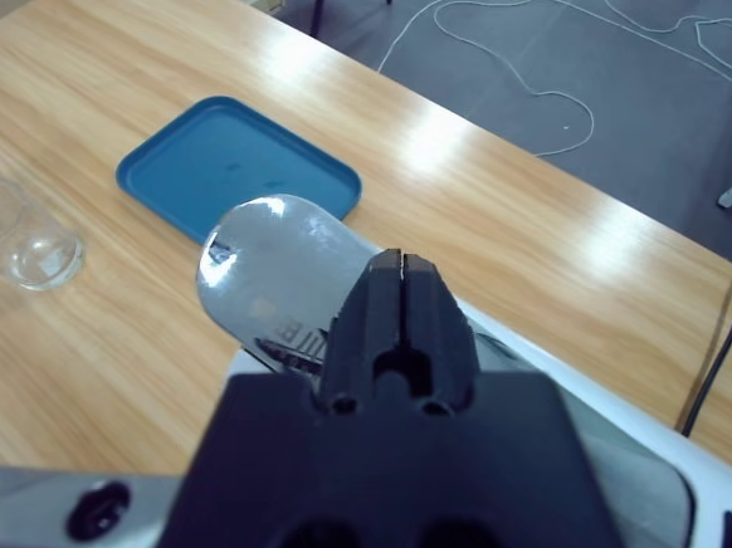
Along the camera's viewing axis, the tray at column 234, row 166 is 44.1 cm out.
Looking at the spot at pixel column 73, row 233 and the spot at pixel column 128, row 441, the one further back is the spot at pixel column 73, row 233.
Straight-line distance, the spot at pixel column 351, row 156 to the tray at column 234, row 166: 13.4 cm.
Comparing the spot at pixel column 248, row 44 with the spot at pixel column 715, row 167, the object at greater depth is the spot at pixel column 715, row 167.
